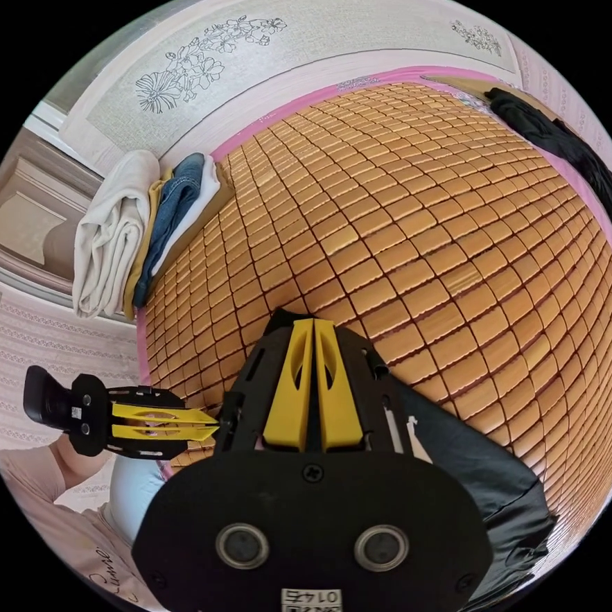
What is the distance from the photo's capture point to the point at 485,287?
114 millimetres

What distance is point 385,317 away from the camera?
14.2cm

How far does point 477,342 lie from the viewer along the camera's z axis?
0.108 meters

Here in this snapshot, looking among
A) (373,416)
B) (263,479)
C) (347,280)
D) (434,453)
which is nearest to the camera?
(263,479)

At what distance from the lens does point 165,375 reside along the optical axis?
232mm

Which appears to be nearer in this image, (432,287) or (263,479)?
(263,479)

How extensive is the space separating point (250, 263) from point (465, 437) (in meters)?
0.257

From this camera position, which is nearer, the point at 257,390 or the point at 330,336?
the point at 257,390

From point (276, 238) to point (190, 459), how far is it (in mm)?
291

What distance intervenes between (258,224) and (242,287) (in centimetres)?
8.4

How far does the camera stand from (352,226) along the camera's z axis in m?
0.175

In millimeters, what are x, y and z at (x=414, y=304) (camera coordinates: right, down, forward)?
(84, -2, 136)

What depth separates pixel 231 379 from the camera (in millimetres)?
182

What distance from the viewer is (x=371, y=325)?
0.145m

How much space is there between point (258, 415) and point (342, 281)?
13.0 centimetres

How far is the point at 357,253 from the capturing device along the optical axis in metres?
0.167

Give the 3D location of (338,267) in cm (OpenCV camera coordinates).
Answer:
(2.9, -3.5, 17.1)

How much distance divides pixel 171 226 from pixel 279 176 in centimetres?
18.0

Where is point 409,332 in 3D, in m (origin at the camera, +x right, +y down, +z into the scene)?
(0.077, 0.019, 0.132)

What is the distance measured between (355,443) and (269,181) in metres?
0.302

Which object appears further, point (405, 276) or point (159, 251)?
point (159, 251)

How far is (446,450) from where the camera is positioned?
0.092 meters

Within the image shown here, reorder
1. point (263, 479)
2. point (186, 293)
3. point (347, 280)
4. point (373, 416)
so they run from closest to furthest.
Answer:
point (263, 479) → point (373, 416) → point (347, 280) → point (186, 293)
